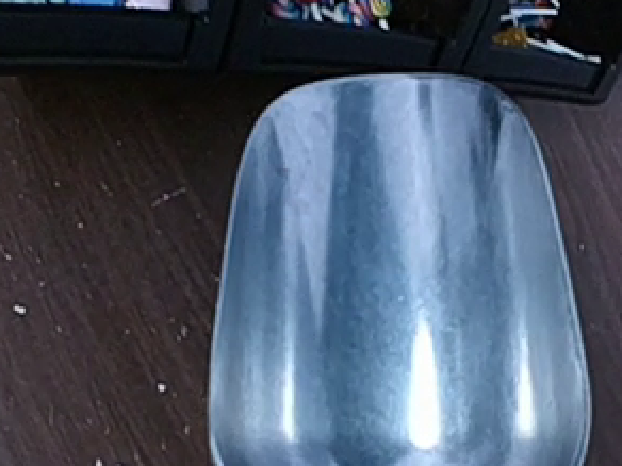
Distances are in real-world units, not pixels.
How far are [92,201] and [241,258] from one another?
0.755 feet

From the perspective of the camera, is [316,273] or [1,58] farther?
[1,58]

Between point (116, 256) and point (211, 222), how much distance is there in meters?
0.050

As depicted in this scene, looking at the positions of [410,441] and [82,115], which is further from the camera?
[82,115]

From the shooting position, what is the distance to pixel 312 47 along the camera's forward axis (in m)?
0.303

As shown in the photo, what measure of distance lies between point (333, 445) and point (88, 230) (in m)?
0.246

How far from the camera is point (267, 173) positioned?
5.00 inches

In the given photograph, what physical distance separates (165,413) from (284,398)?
8.82 inches

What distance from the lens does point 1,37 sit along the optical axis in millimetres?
243

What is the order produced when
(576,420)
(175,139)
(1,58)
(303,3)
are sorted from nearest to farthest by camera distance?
(576,420) < (1,58) < (303,3) < (175,139)

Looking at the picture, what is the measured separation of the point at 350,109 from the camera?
0.429 ft

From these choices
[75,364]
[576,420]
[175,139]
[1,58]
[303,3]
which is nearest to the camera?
[576,420]

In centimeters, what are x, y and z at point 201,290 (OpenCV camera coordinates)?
(-5.1, 2.7, 33.6)

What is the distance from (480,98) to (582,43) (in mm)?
299

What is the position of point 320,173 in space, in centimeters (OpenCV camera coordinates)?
(0.2, -1.0, 12.6)

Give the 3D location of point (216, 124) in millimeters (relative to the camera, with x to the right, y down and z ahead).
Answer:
(-48, -54, 361)

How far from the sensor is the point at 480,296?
0.365ft

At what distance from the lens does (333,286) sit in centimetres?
11.5

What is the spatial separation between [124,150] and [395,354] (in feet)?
0.850

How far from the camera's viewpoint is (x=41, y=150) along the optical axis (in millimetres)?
325

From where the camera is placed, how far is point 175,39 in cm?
27.7

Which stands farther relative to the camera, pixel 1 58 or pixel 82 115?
pixel 82 115

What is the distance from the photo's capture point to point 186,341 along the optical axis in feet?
1.073
